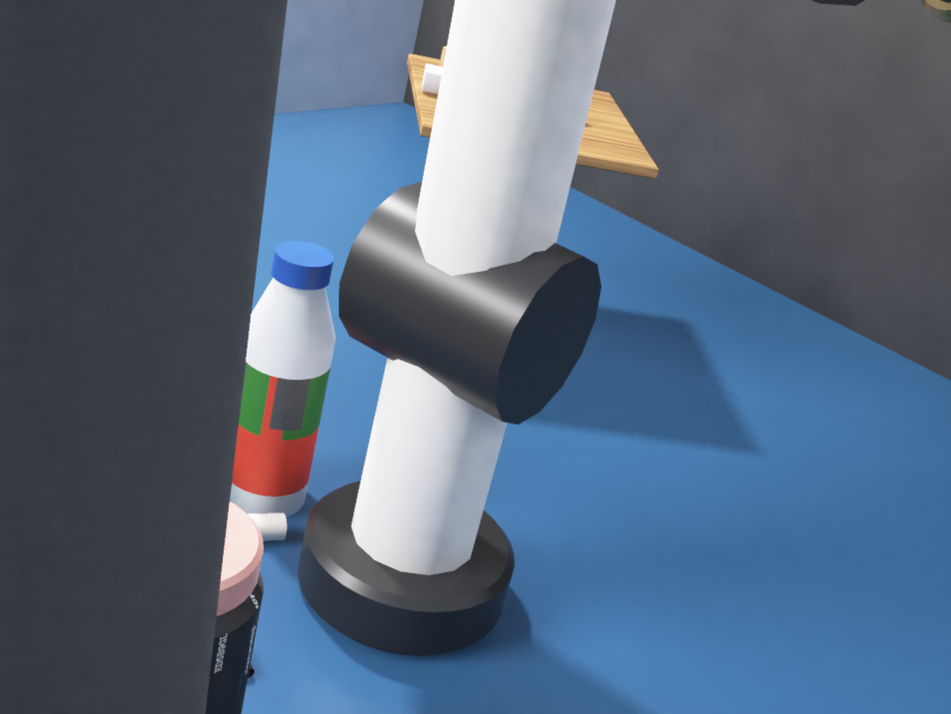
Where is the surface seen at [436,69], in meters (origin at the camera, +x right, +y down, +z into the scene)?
(-0.026, -0.194, 0.836)

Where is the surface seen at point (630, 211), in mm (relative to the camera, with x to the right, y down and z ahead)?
(154, -144, 1229)

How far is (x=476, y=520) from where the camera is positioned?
23.94 inches

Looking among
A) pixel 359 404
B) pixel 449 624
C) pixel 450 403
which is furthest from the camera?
pixel 359 404

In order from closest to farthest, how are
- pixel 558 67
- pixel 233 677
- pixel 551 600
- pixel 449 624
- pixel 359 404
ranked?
pixel 233 677 → pixel 558 67 → pixel 449 624 → pixel 551 600 → pixel 359 404

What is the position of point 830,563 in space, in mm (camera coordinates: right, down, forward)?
(218, 126, 759)

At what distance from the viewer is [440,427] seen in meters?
0.56

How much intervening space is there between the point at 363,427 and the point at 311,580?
0.18m

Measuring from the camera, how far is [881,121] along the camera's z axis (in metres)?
1.04

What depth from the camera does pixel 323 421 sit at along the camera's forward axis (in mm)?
772

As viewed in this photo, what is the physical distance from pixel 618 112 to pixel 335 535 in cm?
43.1

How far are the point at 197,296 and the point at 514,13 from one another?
1.109ft

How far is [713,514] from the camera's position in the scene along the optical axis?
0.78m

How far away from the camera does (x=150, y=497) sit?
172 millimetres

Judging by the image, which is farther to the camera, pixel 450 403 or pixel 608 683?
pixel 608 683

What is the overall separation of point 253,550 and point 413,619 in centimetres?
18.2

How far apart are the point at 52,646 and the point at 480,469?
412 mm

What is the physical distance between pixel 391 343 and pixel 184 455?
0.38 meters

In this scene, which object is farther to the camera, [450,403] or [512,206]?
[450,403]

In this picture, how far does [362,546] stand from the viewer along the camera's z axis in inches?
24.06

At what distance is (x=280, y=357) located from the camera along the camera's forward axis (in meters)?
0.63

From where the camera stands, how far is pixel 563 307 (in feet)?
1.79
